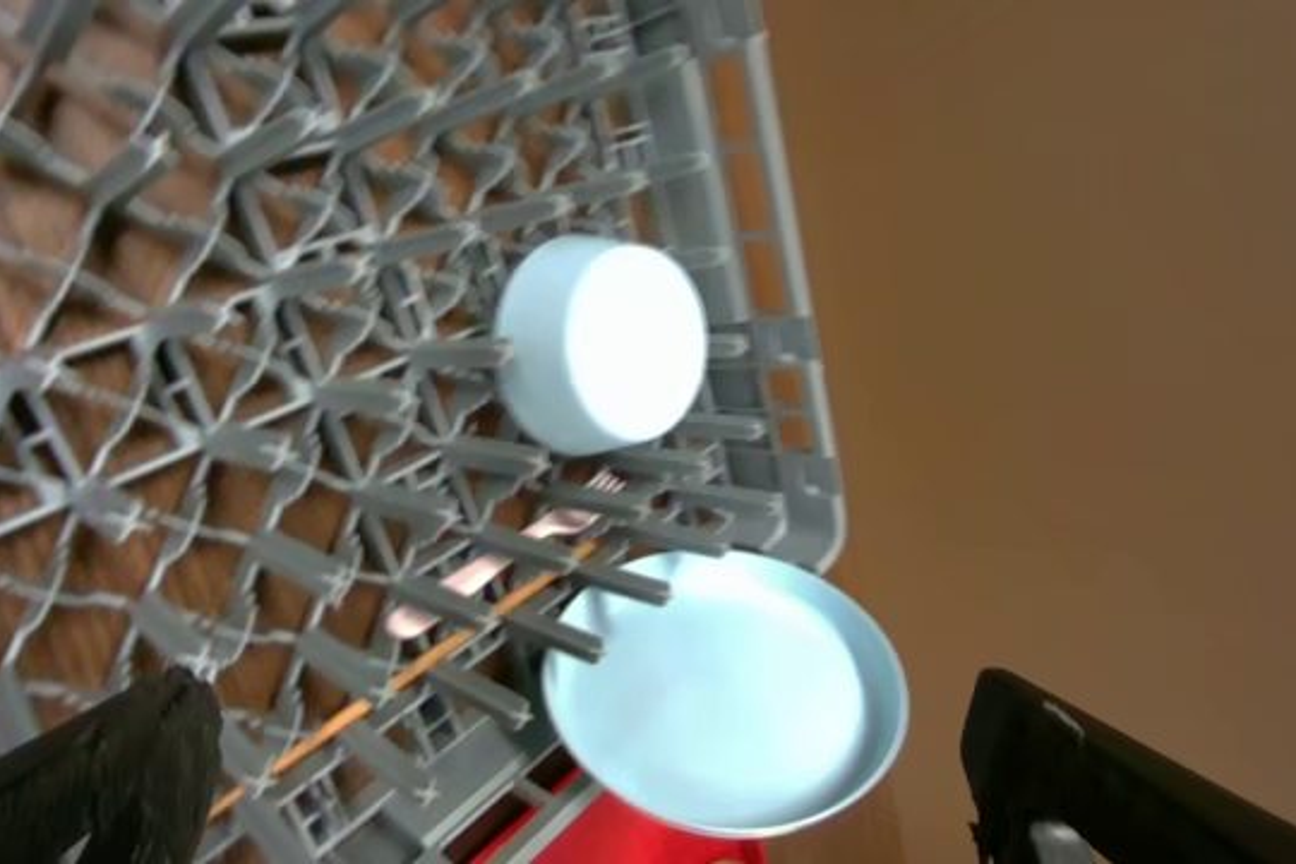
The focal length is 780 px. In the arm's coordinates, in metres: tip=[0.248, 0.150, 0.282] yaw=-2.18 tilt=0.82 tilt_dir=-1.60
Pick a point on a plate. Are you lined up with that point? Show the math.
Plate: pixel (730, 721)
Going straight down, the gripper lands at: (115, 492)
Error right in the image ≈ 0.260 m
Error up in the image ≈ -0.130 m
Image right, in the arm's axes = (cos(yaw), sin(yaw)) = (cos(-2.18), sin(-2.18)) = (-0.572, -0.820)
Image up, in the arm's axes = (-sin(yaw), cos(yaw)) = (0.820, -0.572)
Move = error right × image right + error up × image up = 0.260 × (-0.572, -0.820) + (-0.130) × (0.820, -0.572) = (-0.255, -0.139) m
Goal = tip + move = (0.248, 0.150) + (-0.255, -0.139) = (-0.007, 0.011) m
Length of the move = √((-0.255)² + (-0.139)²) = 0.290 m
Lined up (within 0.02 m)? 0.290 ≥ 0.02, so no
